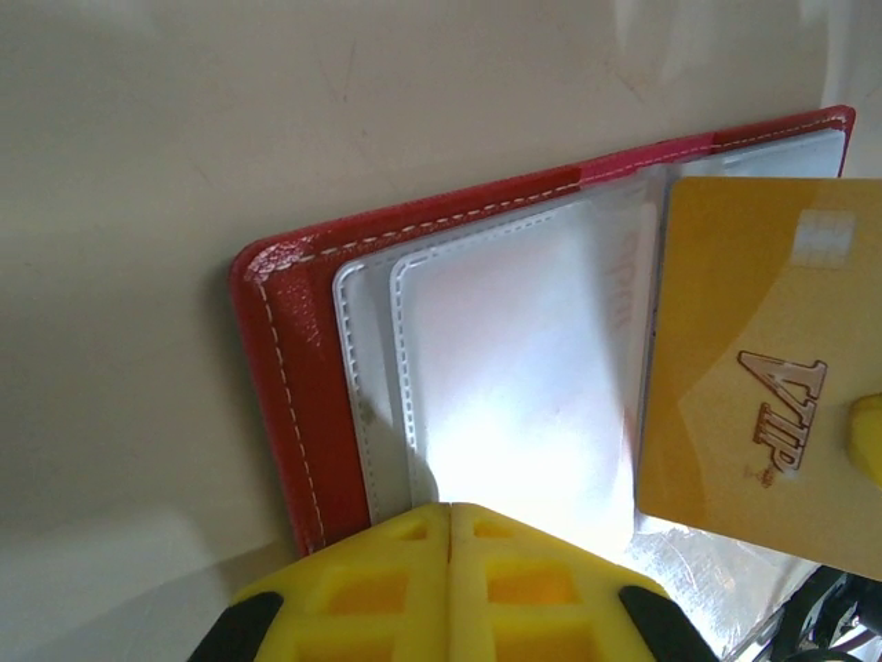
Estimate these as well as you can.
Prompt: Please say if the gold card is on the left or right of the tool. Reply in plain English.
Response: Horizontally, the gold card is offset from the gripper to the right.

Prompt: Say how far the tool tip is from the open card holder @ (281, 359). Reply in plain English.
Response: The gap from the gripper tips to the open card holder is around 4.5 cm.

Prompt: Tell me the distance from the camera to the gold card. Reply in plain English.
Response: The range from the camera to the gold card is 11.2 cm.

